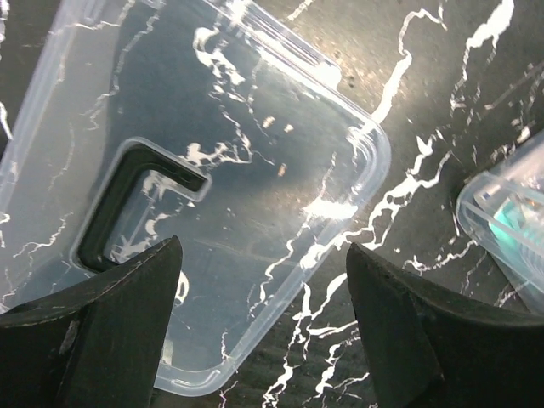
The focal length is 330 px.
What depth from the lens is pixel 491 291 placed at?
0.802ft

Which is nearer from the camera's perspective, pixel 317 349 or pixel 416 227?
pixel 416 227

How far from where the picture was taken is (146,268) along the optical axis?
11.0cm

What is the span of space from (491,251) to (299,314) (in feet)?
0.419

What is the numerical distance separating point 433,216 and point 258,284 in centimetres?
12.2

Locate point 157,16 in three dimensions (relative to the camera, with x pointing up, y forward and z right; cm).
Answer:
(9.0, 15.6, -5.1)

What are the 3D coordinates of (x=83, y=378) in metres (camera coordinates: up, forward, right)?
(-0.038, 0.073, -0.040)

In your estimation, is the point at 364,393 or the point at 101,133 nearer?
the point at 101,133

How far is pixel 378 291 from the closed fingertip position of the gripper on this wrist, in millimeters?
58

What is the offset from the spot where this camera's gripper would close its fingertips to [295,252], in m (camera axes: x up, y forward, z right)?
(-0.011, 0.066, 0.021)

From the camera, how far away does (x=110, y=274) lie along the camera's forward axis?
10.1 cm

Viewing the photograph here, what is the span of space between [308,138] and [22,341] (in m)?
0.158

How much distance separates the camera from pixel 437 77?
0.180 metres

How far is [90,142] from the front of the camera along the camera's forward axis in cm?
17.6

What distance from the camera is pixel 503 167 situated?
0.197m

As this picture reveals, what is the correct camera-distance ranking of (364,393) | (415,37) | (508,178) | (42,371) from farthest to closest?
(364,393) → (508,178) → (415,37) → (42,371)

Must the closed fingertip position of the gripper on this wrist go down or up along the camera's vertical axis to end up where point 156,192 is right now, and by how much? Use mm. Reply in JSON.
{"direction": "up", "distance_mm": 27}

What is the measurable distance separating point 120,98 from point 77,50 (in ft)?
0.091

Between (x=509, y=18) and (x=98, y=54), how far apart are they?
0.687 ft

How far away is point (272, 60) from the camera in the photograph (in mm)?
168

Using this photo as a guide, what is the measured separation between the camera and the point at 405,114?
0.609ft

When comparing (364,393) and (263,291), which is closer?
(263,291)

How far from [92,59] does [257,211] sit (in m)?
0.116

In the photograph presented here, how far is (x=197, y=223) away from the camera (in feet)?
0.657

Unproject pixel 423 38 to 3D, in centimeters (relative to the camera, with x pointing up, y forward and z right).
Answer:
(8.7, 17.1, 8.2)

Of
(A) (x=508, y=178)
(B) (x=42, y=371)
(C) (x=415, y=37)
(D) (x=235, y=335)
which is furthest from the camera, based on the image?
(D) (x=235, y=335)

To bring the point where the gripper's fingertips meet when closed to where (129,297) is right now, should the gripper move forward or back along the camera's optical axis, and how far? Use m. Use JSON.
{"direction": "back", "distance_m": 0.053}
